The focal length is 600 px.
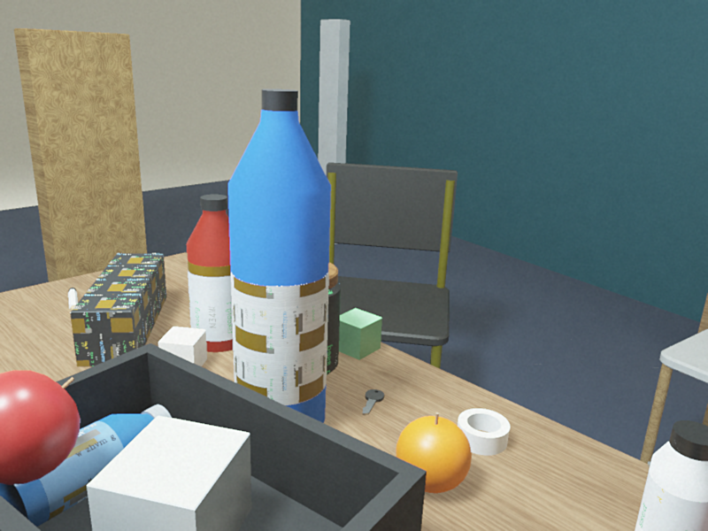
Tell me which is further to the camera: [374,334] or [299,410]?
[374,334]

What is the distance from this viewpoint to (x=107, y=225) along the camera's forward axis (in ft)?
8.75

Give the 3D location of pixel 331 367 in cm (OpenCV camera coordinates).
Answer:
(-2.5, 11.4, 67.1)

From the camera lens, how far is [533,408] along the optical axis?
2184 mm

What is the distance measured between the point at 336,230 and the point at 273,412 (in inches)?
61.61

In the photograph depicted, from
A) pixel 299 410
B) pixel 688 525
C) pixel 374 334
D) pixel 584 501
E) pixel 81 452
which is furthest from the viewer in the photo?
pixel 374 334

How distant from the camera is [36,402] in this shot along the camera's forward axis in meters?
0.39

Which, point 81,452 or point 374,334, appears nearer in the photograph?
point 81,452

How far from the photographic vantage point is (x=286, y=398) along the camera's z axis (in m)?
0.54

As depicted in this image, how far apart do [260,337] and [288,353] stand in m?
0.03

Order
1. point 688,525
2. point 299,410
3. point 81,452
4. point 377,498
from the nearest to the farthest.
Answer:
point 377,498 < point 688,525 < point 81,452 < point 299,410

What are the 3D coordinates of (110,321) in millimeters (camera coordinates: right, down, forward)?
(-267, 62, 661)

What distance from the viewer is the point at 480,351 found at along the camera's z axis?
102.10 inches

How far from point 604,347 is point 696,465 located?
243.7cm

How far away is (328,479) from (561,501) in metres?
0.20

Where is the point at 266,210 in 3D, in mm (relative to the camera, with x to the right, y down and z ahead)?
(-70, -44, 485)

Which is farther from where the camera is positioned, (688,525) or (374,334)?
(374,334)

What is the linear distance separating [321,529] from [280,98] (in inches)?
13.21

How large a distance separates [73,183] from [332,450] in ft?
7.95

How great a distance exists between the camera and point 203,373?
52.4cm

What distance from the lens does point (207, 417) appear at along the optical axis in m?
0.53

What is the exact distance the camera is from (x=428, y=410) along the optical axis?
0.62m

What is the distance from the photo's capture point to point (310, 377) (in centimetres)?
54.8
